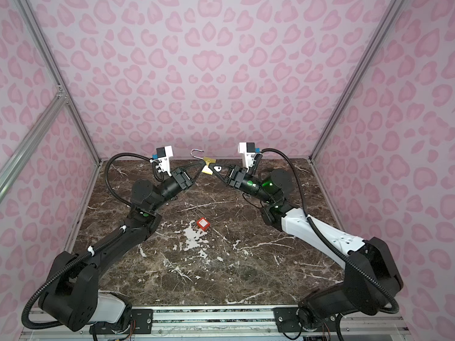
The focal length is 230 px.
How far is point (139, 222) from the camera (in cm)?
59.7
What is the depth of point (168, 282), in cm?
83.1
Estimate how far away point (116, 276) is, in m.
0.85
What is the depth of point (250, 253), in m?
0.90
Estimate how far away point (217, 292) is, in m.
0.81
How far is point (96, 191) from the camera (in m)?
1.10
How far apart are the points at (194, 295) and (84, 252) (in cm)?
48.2
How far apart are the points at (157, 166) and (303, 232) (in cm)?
42.2
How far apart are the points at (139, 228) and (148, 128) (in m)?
0.67
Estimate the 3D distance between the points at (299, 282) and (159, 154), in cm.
68.3
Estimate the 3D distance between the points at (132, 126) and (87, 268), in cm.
80.4
